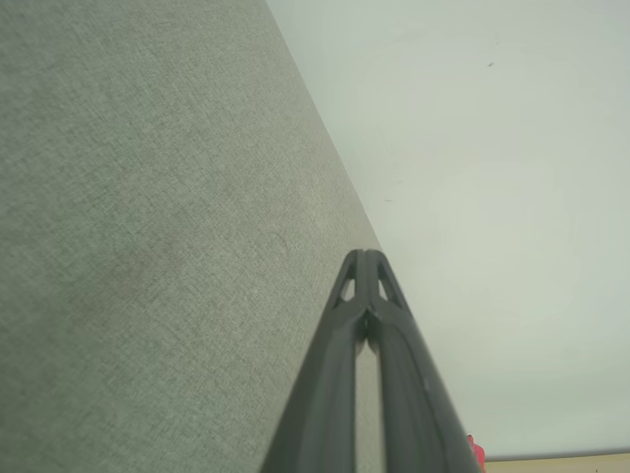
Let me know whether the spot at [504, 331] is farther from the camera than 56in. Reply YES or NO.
NO
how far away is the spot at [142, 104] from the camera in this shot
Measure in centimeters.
17.2
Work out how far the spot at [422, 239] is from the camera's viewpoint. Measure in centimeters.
69.1
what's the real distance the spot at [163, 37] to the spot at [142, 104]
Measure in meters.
0.057
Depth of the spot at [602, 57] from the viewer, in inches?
17.4
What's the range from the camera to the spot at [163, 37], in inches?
7.8
